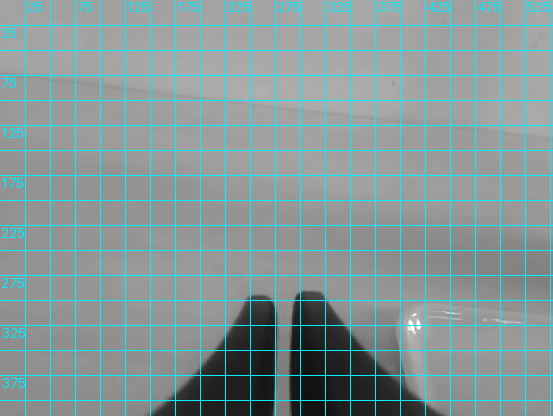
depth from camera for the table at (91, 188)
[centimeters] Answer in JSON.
{"answer_cm": 49.0}
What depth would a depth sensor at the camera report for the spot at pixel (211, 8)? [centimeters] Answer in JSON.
{"answer_cm": 60.5}
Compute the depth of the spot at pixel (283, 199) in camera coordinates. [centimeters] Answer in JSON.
{"answer_cm": 50.7}
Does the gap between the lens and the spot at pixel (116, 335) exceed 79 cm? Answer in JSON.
{"answer": false}
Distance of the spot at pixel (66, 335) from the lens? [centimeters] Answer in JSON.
{"answer_cm": 35.1}
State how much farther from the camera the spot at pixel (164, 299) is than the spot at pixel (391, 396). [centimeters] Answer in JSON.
{"answer_cm": 30.8}
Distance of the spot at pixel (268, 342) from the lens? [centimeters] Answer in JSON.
{"answer_cm": 9.5}
